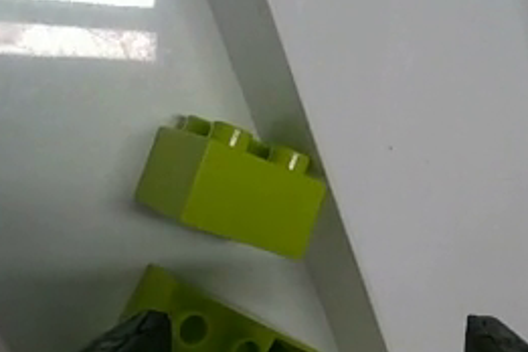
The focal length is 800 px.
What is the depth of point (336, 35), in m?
0.213
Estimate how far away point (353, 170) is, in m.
0.225
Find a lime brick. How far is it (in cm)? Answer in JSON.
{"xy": [243, 189], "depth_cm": 17.5}
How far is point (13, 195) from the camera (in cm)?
17.9
